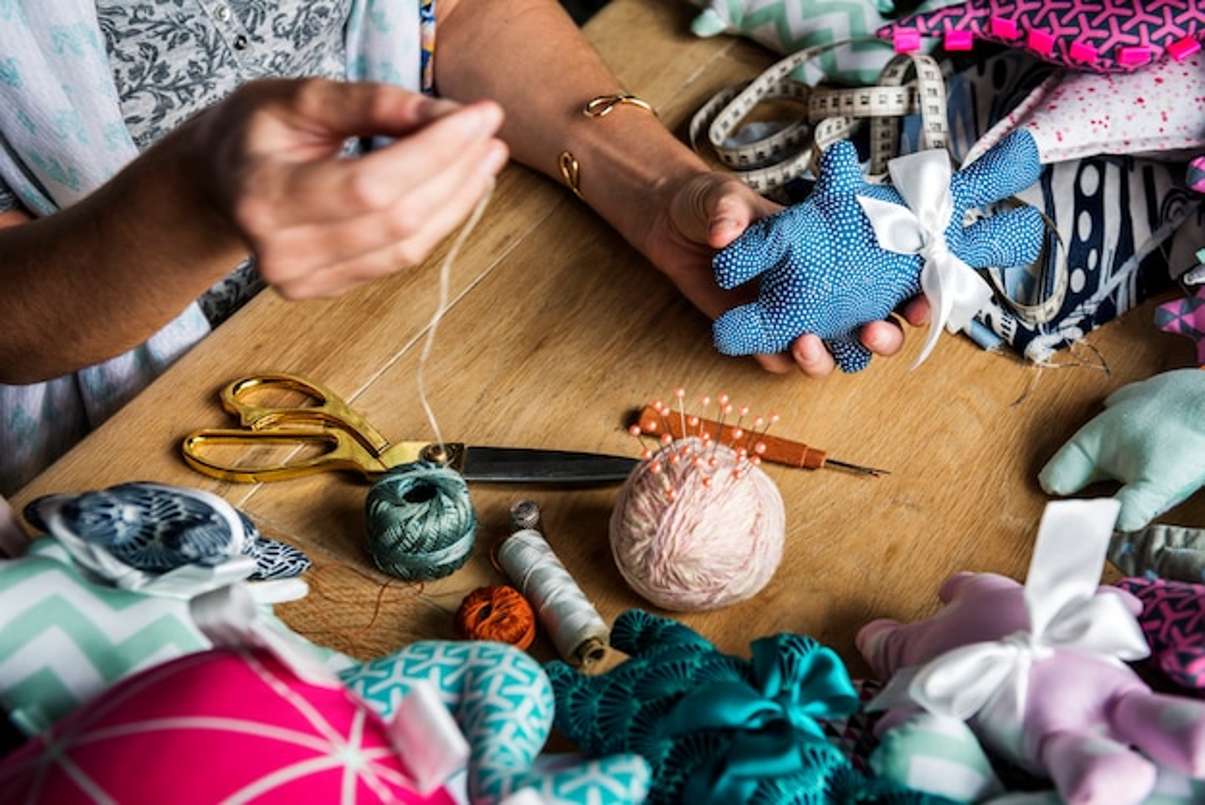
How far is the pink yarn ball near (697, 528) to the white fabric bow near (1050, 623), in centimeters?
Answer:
16.6
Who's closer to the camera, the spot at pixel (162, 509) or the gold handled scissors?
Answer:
spot at pixel (162, 509)
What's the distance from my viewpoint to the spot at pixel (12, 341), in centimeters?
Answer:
95.4
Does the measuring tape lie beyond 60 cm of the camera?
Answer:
Yes.
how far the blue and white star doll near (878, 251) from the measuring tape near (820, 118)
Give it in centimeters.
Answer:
16.5
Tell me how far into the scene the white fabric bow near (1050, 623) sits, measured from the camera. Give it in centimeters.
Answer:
82.7
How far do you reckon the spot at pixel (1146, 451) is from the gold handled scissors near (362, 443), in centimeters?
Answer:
38.3
